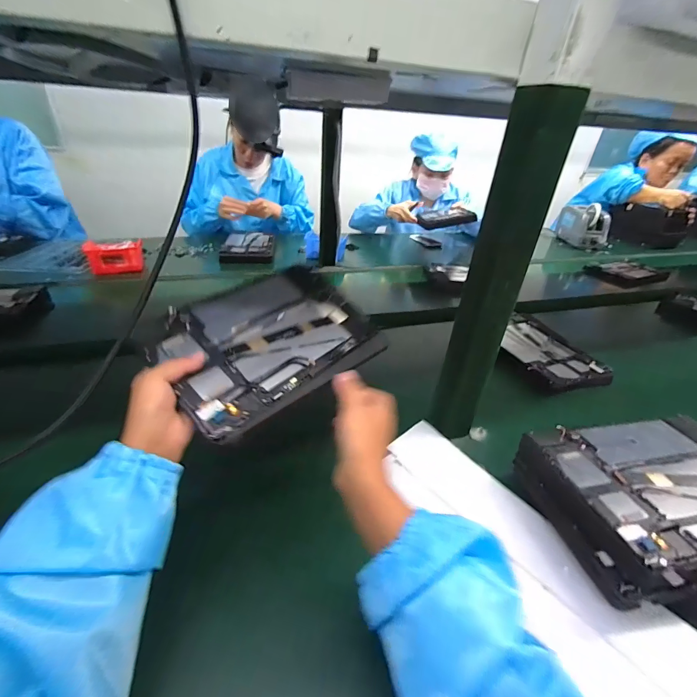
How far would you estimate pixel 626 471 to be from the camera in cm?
36.1

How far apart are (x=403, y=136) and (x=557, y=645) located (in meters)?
1.53

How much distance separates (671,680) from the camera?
291 millimetres

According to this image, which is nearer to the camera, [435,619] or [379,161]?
[435,619]

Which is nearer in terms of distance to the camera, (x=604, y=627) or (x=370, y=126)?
(x=604, y=627)

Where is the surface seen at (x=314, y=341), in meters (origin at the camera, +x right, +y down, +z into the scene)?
(-0.039, -0.009, 0.401)

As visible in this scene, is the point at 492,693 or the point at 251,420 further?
the point at 251,420

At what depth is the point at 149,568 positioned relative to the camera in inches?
9.93

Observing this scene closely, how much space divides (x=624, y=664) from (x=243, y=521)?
15.10 inches

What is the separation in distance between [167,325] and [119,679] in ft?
0.89

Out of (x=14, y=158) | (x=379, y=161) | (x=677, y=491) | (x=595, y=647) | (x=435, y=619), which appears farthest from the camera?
(x=379, y=161)

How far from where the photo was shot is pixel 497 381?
0.66 m

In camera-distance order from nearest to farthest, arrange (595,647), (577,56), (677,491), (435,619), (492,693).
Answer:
1. (492,693)
2. (435,619)
3. (577,56)
4. (595,647)
5. (677,491)

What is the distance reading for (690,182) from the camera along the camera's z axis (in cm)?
186.8

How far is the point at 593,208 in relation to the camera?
135.4 cm

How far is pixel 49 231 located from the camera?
1144 millimetres

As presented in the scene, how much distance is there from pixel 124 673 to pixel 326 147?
3.150 feet

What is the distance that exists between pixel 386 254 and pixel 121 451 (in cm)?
141.4

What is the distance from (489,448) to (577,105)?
540 millimetres

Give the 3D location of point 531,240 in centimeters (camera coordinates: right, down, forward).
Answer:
(18.1, -10.7, 34.9)

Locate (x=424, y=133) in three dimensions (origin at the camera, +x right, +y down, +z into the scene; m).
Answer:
(0.297, -0.844, 1.367)

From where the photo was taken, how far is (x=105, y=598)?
22.1cm

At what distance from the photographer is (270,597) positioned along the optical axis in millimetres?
430
